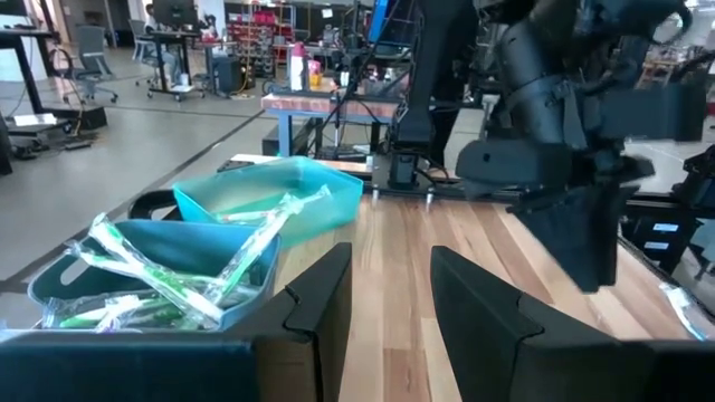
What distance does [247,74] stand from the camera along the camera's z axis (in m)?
5.768

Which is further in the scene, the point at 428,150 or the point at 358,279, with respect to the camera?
the point at 428,150

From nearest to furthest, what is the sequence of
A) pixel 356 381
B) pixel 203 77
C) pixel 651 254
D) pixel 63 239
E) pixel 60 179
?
1. pixel 356 381
2. pixel 651 254
3. pixel 63 239
4. pixel 60 179
5. pixel 203 77

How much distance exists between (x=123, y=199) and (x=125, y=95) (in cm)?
384.1

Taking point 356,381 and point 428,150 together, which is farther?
point 428,150

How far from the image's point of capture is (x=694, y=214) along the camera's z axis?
0.717 meters

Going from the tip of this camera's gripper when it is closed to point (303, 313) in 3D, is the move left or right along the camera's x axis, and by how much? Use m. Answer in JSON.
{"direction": "left", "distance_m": 0.020}

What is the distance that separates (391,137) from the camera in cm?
69.2

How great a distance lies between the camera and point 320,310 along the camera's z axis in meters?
0.066

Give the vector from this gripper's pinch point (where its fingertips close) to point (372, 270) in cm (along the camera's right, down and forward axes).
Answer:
(0.8, 7.3, 39.0)

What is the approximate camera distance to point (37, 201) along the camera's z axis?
251.9 cm

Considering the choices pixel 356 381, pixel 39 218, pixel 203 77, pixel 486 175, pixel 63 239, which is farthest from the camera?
pixel 203 77

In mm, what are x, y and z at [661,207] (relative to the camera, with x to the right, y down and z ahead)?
(606, 7, 717)

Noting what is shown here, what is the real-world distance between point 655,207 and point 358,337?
692 millimetres

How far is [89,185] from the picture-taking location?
9.190 ft

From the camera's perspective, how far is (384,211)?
672 mm

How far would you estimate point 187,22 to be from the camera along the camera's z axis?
5.148m

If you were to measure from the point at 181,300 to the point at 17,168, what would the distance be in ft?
12.585

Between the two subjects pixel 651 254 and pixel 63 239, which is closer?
pixel 651 254

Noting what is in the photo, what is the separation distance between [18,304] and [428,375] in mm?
2082

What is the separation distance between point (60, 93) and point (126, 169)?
2317mm

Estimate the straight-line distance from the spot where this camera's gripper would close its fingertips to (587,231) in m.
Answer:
0.207

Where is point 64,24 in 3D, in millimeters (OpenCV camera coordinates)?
(-3643, -2218, 4414)

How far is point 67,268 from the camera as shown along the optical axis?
1.147 ft

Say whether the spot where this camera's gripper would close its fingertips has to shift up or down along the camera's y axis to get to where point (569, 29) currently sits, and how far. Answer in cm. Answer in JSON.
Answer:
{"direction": "up", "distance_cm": 13.3}

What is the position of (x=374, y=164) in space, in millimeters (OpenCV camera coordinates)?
(35, -91, 843)
